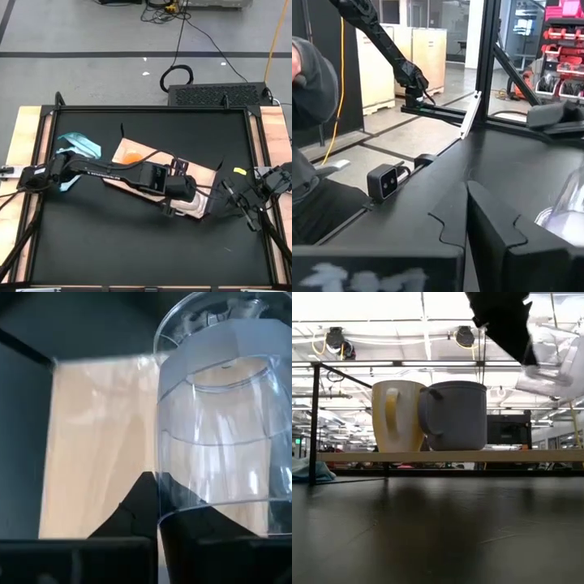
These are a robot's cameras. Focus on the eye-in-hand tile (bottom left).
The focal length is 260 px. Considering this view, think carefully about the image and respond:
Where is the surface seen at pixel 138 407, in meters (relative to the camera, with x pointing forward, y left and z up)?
(0.235, 0.007, 0.027)

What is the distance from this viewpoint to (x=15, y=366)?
0.34 meters

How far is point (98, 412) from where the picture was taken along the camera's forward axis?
25.0 centimetres

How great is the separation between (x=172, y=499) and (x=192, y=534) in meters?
0.02

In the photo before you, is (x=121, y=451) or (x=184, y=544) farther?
(x=121, y=451)

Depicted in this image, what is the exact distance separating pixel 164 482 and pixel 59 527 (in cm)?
19.5

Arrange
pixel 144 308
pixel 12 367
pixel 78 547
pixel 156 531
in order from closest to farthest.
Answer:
pixel 78 547 → pixel 156 531 → pixel 144 308 → pixel 12 367

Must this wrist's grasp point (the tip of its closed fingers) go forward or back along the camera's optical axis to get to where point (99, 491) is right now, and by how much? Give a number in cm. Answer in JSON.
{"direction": "forward", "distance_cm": 12.8}

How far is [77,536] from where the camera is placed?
240 millimetres

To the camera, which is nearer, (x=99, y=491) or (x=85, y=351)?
(x=99, y=491)

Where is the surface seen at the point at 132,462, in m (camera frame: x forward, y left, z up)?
(0.228, 0.013, -0.022)

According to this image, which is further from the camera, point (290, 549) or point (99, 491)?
point (99, 491)

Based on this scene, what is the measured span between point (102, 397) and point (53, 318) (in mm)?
154

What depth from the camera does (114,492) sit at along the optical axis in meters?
0.23

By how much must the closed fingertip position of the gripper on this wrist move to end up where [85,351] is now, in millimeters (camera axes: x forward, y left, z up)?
(193, 75, 121)

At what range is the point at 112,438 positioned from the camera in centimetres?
23.9

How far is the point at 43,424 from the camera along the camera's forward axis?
31.4 cm

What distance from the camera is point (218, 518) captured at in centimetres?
6.8

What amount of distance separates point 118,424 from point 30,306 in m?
0.23

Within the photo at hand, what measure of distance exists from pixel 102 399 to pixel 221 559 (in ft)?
0.72

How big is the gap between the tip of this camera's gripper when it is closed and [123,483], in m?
0.12

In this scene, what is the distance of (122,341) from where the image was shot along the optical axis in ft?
0.93

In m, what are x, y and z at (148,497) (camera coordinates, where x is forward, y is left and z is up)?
(0.080, -0.001, -0.018)

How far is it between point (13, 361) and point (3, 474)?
15.0 centimetres

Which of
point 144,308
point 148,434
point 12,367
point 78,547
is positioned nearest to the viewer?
point 78,547

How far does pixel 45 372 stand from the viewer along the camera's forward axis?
1.050 ft
